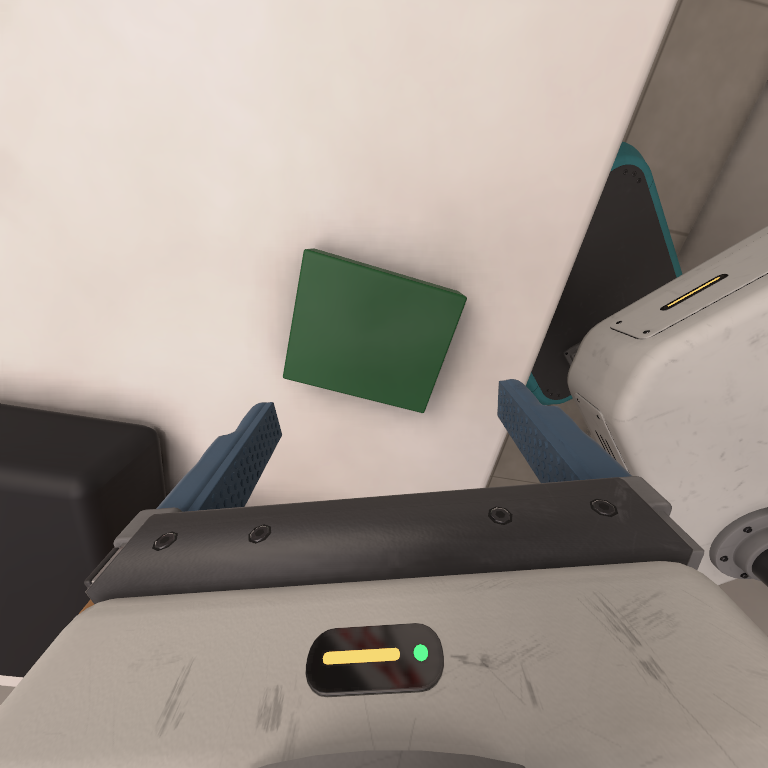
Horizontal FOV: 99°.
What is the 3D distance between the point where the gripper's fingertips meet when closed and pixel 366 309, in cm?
10.0

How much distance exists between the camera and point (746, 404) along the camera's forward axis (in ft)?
0.823

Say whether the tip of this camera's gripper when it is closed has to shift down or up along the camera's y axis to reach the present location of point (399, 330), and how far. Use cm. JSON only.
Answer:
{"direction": "up", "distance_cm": 5.2}

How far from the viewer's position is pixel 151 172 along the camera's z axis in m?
0.228

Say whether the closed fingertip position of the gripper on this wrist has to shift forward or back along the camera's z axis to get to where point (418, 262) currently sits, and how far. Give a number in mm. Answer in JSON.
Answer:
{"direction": "forward", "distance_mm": 88}

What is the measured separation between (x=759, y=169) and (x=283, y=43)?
3.654ft

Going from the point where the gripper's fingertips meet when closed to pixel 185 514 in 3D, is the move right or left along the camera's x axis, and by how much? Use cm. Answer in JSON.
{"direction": "left", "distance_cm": 4.8}

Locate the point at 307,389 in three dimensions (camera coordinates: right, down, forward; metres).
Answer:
(-0.070, 0.005, 0.296)

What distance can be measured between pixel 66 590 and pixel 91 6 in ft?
1.368

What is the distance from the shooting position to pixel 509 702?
0.130 ft

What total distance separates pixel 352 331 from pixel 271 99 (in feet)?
0.518

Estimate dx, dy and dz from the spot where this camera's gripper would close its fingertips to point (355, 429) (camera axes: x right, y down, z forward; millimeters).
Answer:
(-29, 32, 149)

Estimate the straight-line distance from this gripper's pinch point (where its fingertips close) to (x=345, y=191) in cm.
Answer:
16.8

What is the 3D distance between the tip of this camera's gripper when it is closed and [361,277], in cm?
11.0

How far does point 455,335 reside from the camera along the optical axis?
275 mm

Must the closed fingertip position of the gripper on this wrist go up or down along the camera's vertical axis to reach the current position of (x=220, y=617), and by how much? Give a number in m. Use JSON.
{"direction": "down", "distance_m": 0.026}

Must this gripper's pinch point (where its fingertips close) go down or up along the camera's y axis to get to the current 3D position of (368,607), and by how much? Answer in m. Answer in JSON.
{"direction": "down", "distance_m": 0.023}

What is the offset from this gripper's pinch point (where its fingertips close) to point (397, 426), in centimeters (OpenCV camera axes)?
(1.2, 2.8, 14.8)

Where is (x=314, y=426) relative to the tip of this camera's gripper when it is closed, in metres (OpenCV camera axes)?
(-0.068, 0.028, 0.148)

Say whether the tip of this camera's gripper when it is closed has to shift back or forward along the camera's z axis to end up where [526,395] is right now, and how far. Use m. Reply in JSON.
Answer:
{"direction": "back", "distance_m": 0.025}
